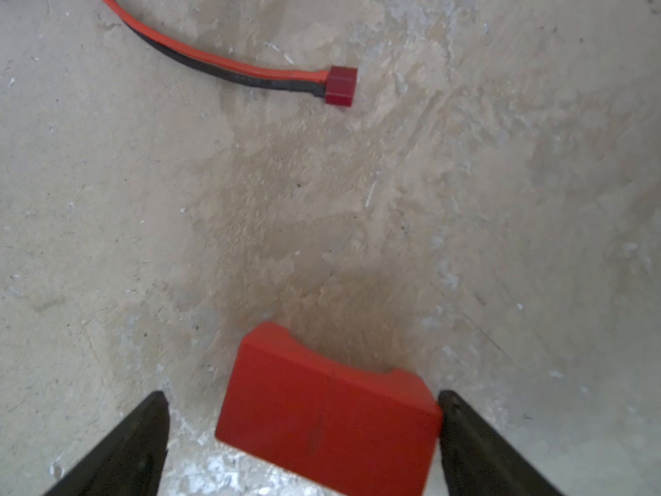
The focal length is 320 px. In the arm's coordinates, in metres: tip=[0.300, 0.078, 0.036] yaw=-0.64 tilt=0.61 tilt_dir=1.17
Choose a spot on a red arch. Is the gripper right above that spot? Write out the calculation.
Red arch: at (326, 418)
Where the gripper would land: (296, 411)
Gap right in the picture ≈ 0.009 m
Gap up in the picture ≈ 0.001 m
Picture right, in the arm's axes = (cos(yaw), sin(yaw)) = (cos(-0.64), sin(-0.64)) = (0.802, -0.597)
Picture up, in the arm's axes = (-sin(yaw), cos(yaw)) = (0.597, 0.802)
Move = gap right × picture right + gap up × picture up = 0.009 × (0.802, -0.597) + 0.001 × (0.597, 0.802) = (0.008, -0.005) m
Goal = tip + move = (0.300, 0.078) + (0.008, -0.005) = (0.308, 0.073) m
Distance to move = √(0.008² + (-0.005)²) = 0.009 m
Lined up (within 0.02 m)? 0.009 < 0.02, so yes
